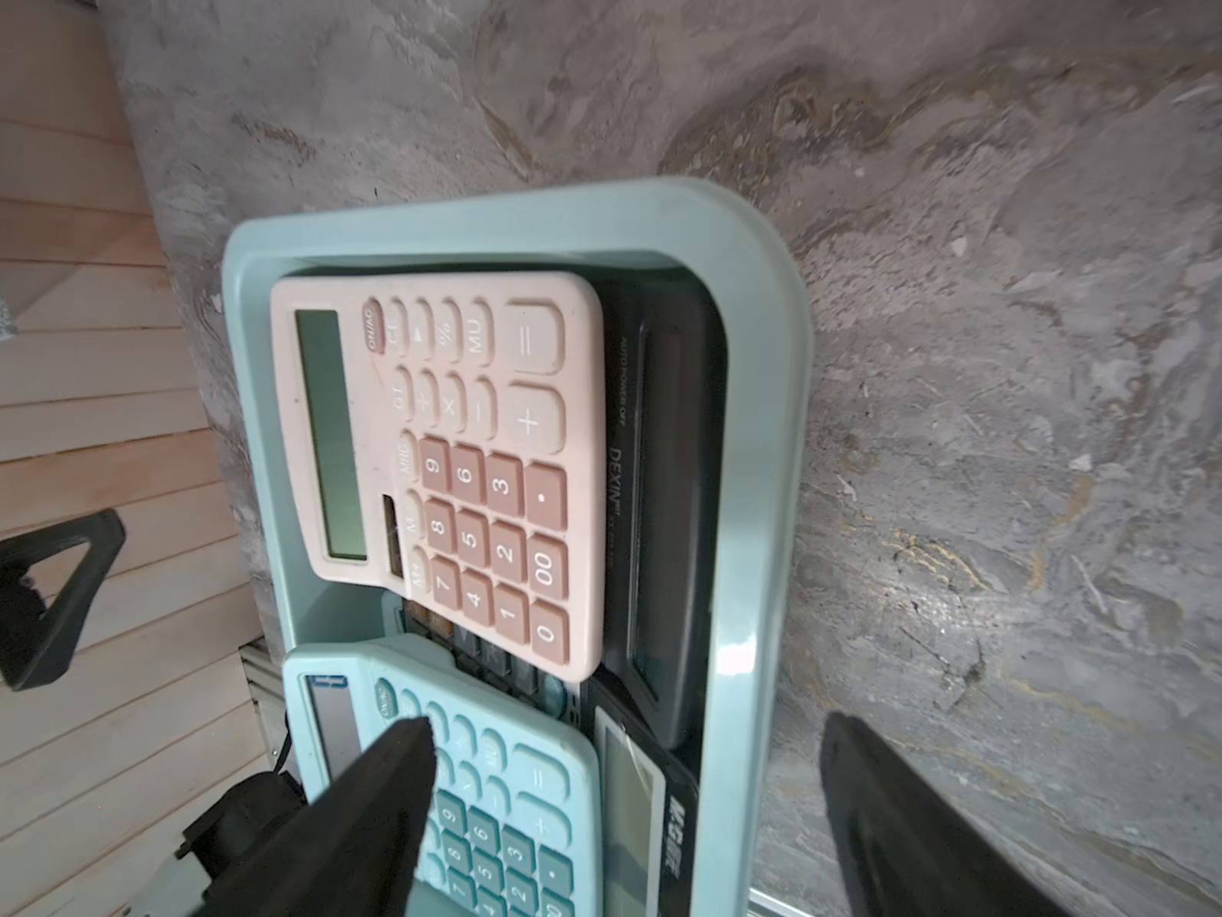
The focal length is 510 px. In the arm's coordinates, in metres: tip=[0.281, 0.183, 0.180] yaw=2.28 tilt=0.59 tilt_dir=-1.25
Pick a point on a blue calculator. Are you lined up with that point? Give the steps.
Blue calculator: at (510, 842)
Spot straight below the gripper: (710, 645)
Error right in the picture ~ -0.081 m
Error up in the picture ~ -0.116 m
Picture right, in the arm's axes = (cos(yaw), sin(yaw)) = (cos(2.28), sin(2.28)) = (-0.651, 0.759)
Picture up, in the arm's axes = (-sin(yaw), cos(yaw)) = (-0.759, -0.651)
Move = error right * picture right + error up * picture up = -0.081 * (-0.651, 0.759) + (-0.116) * (-0.759, -0.651) = (0.141, 0.014) m
New position = tip + move = (0.281, 0.183) + (0.141, 0.014) = (0.422, 0.197) m
Length of the move = sqrt(0.141**2 + 0.014**2) = 0.142 m
Lined up (within 0.02 m)? 0.142 >= 0.02, so no
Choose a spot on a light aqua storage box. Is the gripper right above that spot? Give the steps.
Light aqua storage box: at (648, 224)
Spot straight below the gripper: (710, 645)
Error right in the picture ~ -0.014 m
Error up in the picture ~ 0.088 m
Picture right, in the arm's axes = (cos(yaw), sin(yaw)) = (cos(2.28), sin(2.28)) = (-0.651, 0.759)
Picture up, in the arm's axes = (-sin(yaw), cos(yaw)) = (-0.759, -0.651)
Move = error right * picture right + error up * picture up = -0.014 * (-0.651, 0.759) + 0.088 * (-0.759, -0.651) = (-0.058, -0.068) m
New position = tip + move = (0.281, 0.183) + (-0.058, -0.068) = (0.223, 0.115) m
Length of the move = sqrt((-0.058)**2 + (-0.068)**2) = 0.089 m
Lined up (within 0.02 m)? 0.089 >= 0.02, so no
